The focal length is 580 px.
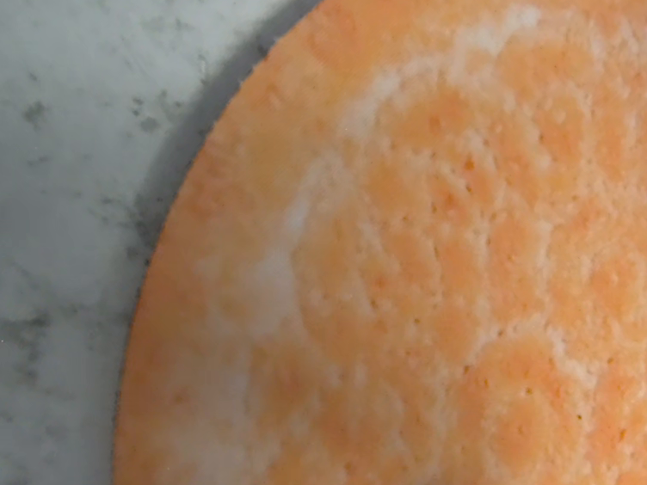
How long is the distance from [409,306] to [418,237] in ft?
0.042

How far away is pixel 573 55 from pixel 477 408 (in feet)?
0.245

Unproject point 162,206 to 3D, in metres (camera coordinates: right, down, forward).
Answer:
(-0.026, -0.005, 0.104)

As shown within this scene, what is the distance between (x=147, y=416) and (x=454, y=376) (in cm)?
5.7

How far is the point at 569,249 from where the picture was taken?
0.123 metres

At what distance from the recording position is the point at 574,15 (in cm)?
12.7

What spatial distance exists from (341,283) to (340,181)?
0.057 feet

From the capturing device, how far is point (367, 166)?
0.112 m

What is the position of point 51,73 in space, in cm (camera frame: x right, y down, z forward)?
(-4.0, -2.3, 10.0)

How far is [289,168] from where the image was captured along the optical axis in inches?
4.26

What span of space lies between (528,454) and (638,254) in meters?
0.053

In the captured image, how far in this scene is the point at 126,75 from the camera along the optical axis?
0.104 meters

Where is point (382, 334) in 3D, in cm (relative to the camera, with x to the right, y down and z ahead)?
(1.2, 1.7, 11.0)

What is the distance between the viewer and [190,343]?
3.98 inches

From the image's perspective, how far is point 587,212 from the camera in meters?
0.125

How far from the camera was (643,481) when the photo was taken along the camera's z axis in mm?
127

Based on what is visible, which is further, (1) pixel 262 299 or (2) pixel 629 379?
(2) pixel 629 379

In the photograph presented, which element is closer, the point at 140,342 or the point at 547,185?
the point at 140,342

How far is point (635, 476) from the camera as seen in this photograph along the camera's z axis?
12.7cm

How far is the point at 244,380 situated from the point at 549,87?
0.085 meters

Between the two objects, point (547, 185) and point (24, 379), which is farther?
point (547, 185)
